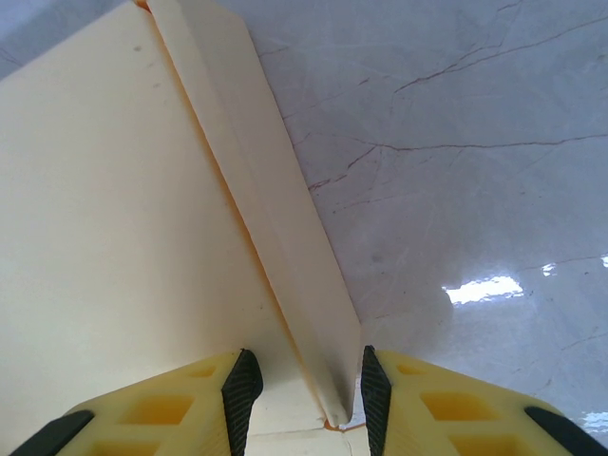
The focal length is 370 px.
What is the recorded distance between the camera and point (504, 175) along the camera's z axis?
9.8 cm

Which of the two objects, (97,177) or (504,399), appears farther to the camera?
(97,177)

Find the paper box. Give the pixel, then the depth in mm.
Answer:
(114, 190), 85 mm

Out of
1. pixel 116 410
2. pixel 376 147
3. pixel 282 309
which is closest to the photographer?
pixel 116 410

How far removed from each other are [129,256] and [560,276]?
4.54 inches

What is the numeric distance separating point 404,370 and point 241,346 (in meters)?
0.04

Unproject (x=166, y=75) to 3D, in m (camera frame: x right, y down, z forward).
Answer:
(-0.027, -0.031, 0.074)

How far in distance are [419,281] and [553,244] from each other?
3.7 cm

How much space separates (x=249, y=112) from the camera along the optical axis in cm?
8.6

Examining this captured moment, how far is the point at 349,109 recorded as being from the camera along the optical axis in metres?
0.10

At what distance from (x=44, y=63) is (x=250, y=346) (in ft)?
0.26

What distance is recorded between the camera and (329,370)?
0.286 feet

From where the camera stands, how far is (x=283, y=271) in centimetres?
8.2

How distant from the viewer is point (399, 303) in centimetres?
12.0

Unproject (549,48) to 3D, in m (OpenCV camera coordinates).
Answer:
(0.059, -0.042, 0.087)

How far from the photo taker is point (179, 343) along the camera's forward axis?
9.3cm

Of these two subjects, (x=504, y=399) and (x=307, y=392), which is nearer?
(x=504, y=399)

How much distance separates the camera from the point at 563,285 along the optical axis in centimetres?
10.5
